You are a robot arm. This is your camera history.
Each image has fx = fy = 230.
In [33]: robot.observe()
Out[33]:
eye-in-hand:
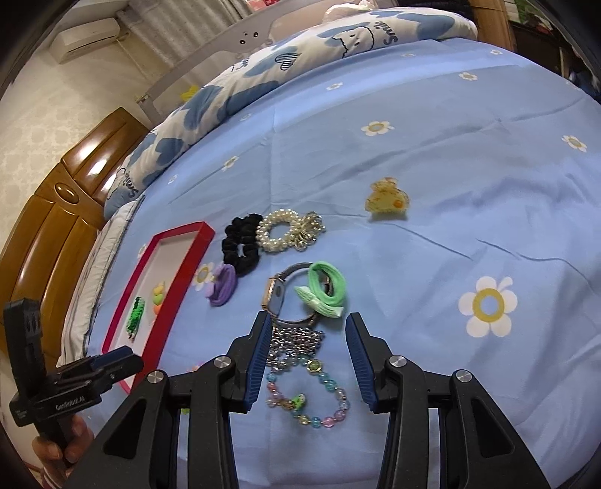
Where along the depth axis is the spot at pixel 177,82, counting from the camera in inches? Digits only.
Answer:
43.7
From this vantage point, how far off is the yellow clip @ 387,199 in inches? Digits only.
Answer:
8.0
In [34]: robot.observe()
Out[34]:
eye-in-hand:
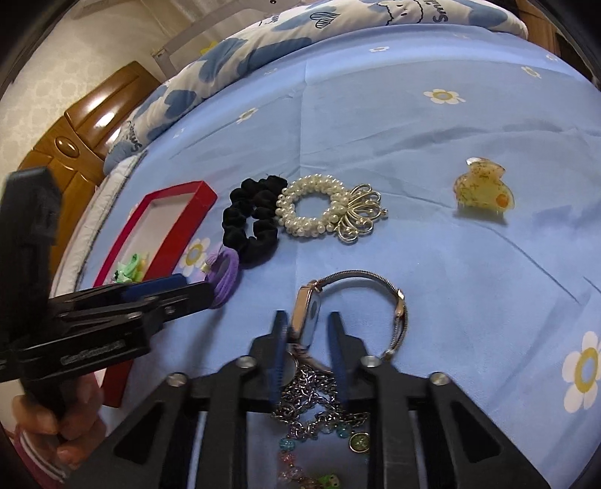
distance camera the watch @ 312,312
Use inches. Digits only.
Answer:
4.9
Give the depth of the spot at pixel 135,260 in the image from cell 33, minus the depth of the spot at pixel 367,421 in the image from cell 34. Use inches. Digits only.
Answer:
15.7
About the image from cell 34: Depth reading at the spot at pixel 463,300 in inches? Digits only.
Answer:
4.0
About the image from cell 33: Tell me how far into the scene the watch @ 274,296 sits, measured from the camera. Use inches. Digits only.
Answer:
8.2
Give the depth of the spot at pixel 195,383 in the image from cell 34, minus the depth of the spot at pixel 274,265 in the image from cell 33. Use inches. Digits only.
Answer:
-7.1
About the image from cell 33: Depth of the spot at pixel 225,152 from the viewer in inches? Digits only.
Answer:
21.3
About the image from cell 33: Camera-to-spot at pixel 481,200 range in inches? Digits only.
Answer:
6.6
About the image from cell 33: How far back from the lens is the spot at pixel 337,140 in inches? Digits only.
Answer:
13.1
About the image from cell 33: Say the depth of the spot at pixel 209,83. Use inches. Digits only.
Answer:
28.9
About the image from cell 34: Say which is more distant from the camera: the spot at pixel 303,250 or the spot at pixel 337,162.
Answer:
spot at pixel 337,162
